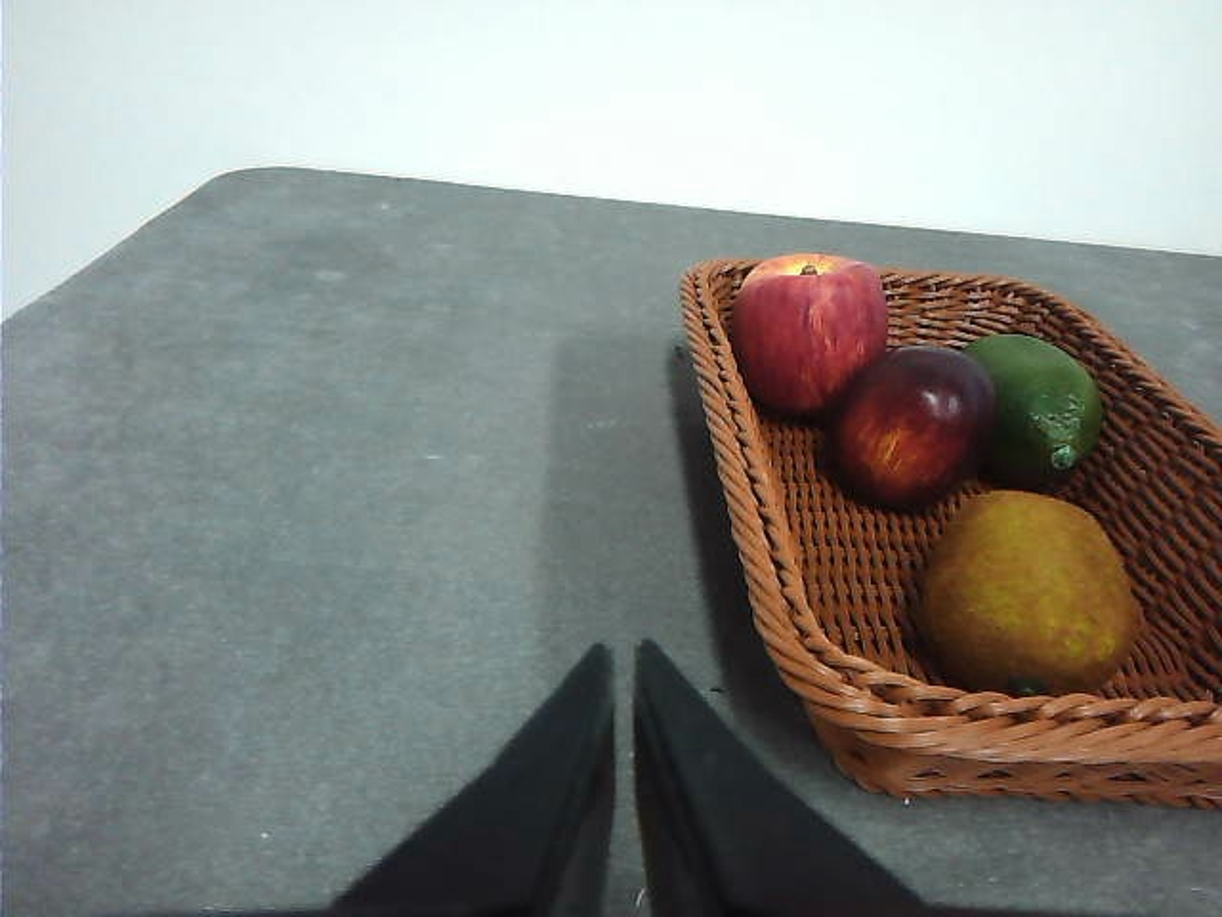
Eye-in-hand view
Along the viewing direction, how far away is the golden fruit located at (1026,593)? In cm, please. About 25.0 cm
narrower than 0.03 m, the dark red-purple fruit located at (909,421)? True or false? False
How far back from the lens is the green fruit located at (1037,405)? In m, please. About 0.346 m
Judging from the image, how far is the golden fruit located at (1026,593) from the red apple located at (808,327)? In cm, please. About 15.4 cm
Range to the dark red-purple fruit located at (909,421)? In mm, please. About 324 mm
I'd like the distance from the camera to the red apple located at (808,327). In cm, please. About 36.7 cm
